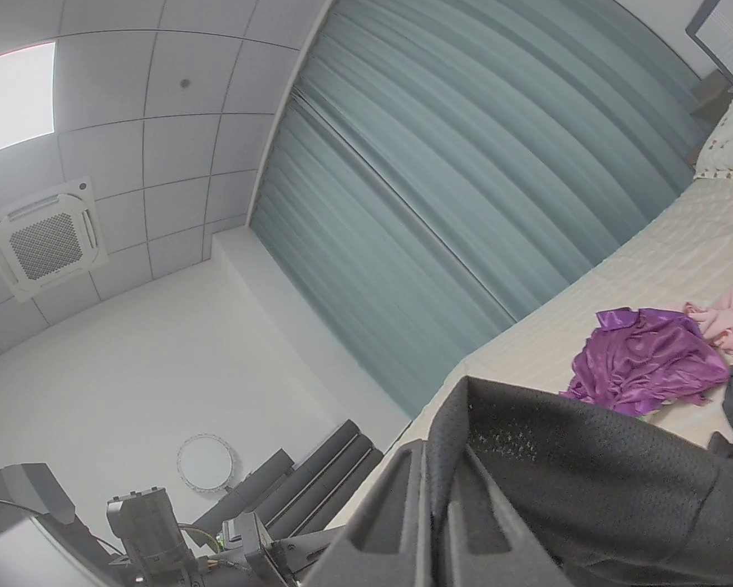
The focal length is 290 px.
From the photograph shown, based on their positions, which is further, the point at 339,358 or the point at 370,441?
the point at 339,358

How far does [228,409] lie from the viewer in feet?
8.275

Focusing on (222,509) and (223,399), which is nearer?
(222,509)

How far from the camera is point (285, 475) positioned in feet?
7.010

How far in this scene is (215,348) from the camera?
2.799 m

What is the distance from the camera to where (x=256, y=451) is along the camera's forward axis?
2399 mm

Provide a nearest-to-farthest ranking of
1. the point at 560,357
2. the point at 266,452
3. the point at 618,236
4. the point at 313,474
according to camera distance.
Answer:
1. the point at 560,357
2. the point at 618,236
3. the point at 313,474
4. the point at 266,452

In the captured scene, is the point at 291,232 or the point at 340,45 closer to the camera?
the point at 340,45

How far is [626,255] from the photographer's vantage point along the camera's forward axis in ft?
2.568

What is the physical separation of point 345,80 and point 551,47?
1.401 m

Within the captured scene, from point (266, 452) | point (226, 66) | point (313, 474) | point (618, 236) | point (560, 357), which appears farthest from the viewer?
point (266, 452)

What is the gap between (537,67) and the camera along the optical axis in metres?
1.077

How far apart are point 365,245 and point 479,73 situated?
1452mm

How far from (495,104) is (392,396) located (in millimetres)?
2654

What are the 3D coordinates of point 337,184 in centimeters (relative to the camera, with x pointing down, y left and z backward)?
(-86.5, 24.8, -224.6)

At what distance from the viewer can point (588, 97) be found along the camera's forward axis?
38.66 inches

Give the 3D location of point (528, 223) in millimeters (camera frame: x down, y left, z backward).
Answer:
(-405, -901, -1433)

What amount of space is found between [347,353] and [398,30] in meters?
2.776

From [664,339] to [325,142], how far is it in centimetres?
241.0

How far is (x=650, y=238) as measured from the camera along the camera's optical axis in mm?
694

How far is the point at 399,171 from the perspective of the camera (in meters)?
1.850

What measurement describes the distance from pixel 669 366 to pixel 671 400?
0.055m

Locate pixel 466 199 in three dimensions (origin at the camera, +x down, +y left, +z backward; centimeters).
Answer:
(-57.6, -59.1, -162.1)
